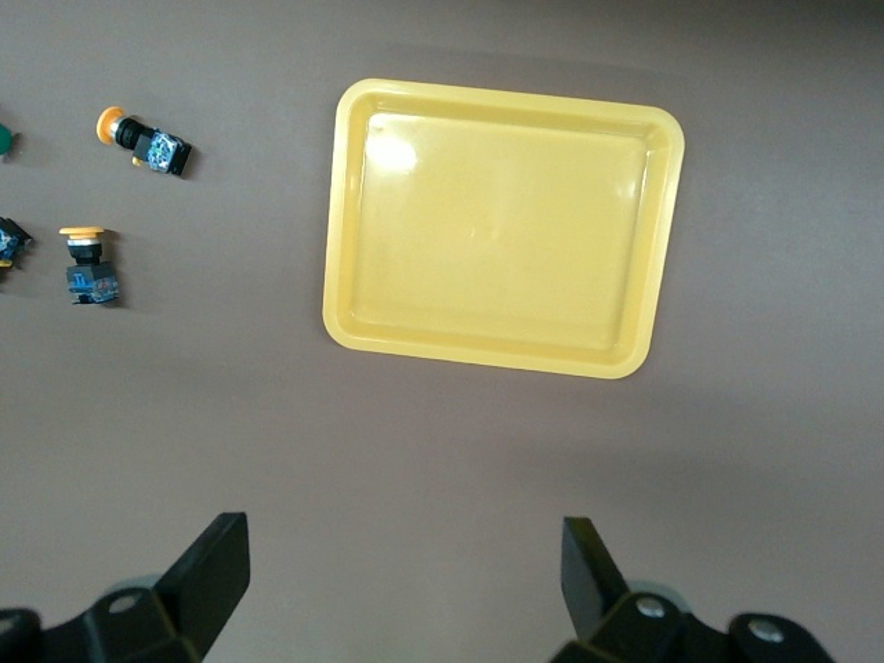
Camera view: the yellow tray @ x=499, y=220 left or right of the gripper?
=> right
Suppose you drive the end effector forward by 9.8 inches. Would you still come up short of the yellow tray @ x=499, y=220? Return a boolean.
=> true
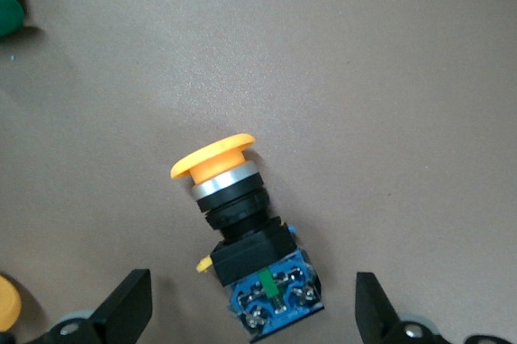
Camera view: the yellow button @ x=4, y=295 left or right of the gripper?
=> left
